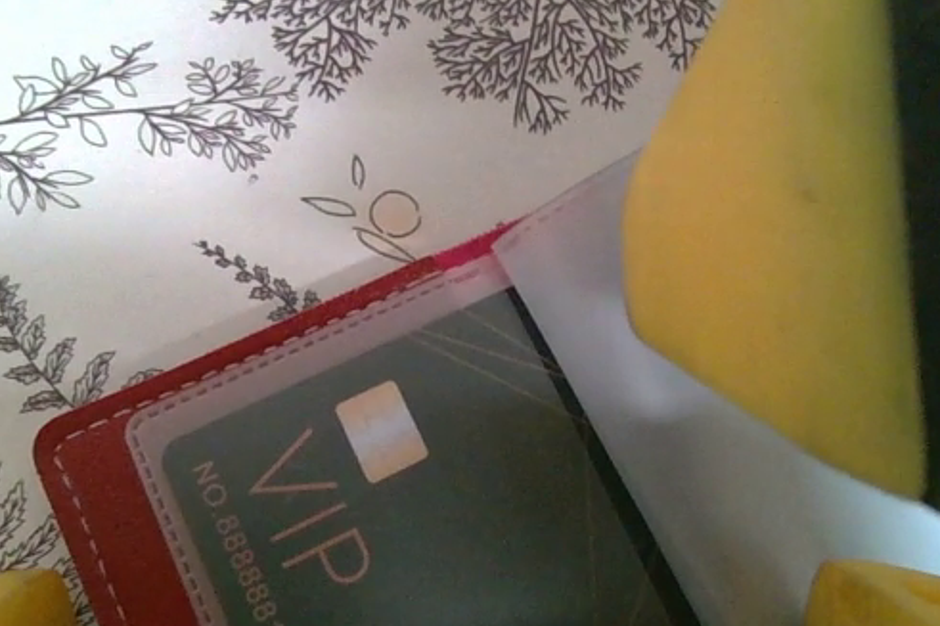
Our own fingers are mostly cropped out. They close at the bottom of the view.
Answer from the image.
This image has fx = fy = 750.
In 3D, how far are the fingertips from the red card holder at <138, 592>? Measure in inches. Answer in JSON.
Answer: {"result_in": 1.5}
